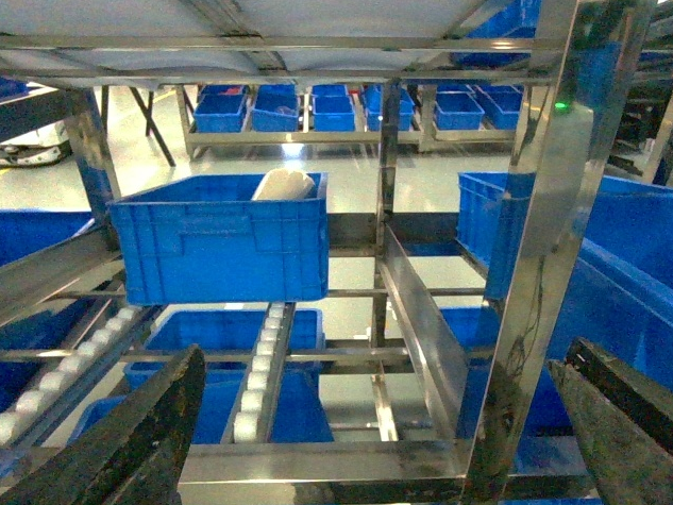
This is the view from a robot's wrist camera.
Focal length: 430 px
Operator: Point (x=648, y=381) or the steel rack seen at (x=423, y=318), which one's closer?
Robot: point (x=648, y=381)
Operator: Point (x=51, y=381) — depth?
Robot: 0.502 m
Operator: Given point (x=657, y=457) and point (x=181, y=30), return the one farther from the camera.
Robot: point (x=181, y=30)
Operator: Of point (x=642, y=367) and point (x=604, y=456), which sits deeper in the scene?
Robot: point (x=642, y=367)
